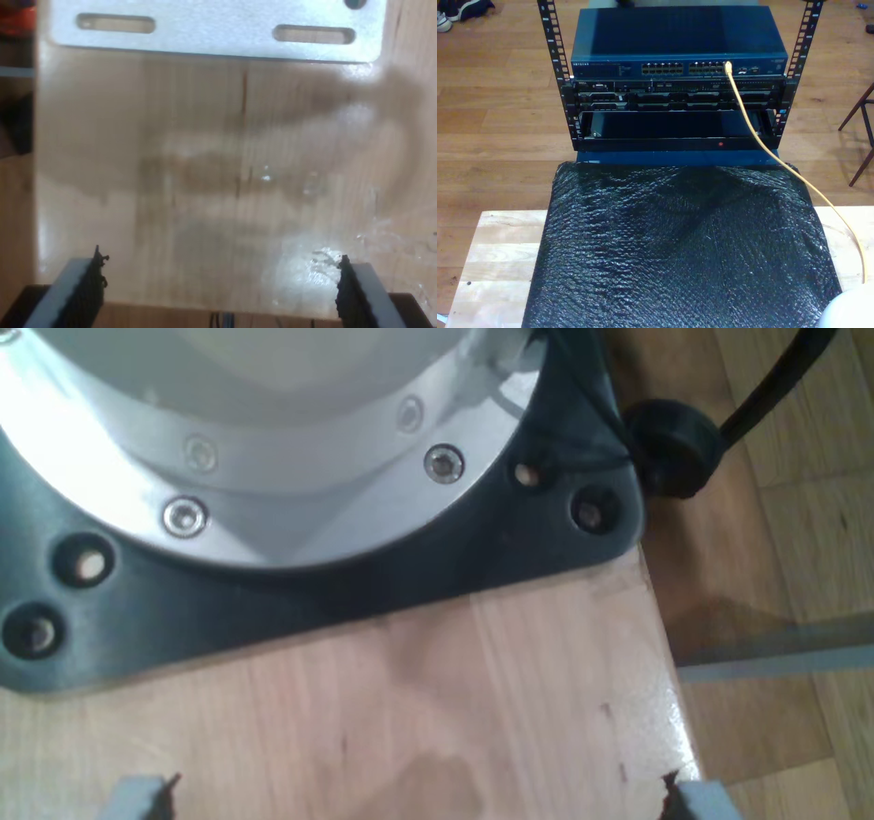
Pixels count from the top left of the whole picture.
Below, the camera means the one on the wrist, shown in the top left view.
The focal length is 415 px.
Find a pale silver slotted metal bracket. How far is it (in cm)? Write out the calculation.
Location: (211, 27)
Edges: (48, 31), (382, 31)
Span in pixels = 382 - 48 = 334 px
Physical span ~ 12.5 cm
Distance from the camera = focal length * physical span / span in pixels = 415 * 12.5 / 334 = 15.5 cm
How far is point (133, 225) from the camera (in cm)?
18.0
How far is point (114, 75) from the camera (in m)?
0.165
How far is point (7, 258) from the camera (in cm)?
92.9
